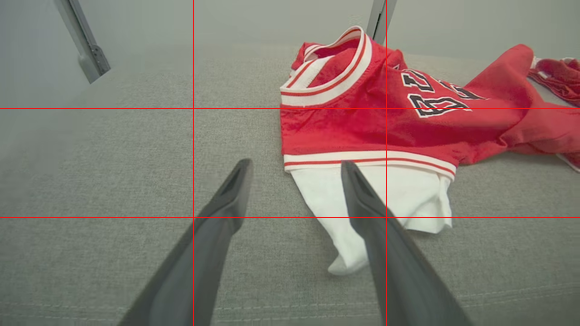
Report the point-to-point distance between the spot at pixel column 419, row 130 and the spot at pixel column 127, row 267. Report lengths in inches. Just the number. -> 10.5
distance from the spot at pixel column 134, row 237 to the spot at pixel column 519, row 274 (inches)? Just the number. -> 12.1
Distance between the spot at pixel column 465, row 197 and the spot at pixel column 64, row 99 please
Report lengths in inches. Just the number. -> 36.4
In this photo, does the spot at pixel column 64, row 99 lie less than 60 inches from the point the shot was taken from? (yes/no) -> Yes.
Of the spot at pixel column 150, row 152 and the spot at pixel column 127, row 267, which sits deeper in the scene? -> spot at pixel column 150, row 152
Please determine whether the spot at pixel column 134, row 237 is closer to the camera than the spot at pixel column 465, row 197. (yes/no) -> Yes.
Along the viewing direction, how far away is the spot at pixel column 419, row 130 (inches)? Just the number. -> 8.2
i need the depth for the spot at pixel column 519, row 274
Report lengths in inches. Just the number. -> 6.7
